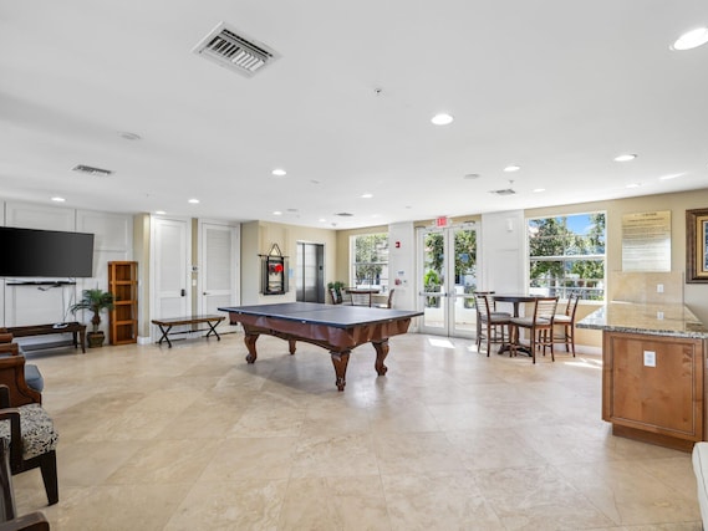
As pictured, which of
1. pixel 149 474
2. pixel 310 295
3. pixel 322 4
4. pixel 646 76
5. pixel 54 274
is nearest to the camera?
pixel 322 4

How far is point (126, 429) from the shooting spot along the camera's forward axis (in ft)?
10.5

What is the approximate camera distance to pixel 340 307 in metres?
5.56

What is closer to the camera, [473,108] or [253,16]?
[253,16]

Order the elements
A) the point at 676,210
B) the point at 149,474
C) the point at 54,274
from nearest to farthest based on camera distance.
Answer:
the point at 149,474
the point at 676,210
the point at 54,274

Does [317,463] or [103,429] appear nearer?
[317,463]

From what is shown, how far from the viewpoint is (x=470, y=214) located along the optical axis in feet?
23.5

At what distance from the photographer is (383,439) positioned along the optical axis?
291cm

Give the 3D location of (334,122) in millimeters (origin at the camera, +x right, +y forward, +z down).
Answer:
(-147, 2768, -1079)

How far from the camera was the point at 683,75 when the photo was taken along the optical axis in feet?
6.76

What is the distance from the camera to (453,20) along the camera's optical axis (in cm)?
165

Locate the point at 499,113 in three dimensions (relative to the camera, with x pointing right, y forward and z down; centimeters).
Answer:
(104, 258, -108)

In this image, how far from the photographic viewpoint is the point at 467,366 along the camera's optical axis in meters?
5.11

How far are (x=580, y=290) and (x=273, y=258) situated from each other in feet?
19.8

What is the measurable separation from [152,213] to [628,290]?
27.0 feet

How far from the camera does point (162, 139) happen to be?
3.19 metres

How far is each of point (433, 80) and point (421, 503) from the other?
2.48 metres

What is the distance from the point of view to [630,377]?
285 cm

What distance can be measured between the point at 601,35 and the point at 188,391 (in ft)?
15.3

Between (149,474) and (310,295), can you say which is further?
(310,295)

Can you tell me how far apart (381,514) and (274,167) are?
3284 mm

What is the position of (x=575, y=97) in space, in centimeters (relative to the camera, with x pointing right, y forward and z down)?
(144, 234, -109)

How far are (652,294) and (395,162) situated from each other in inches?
175
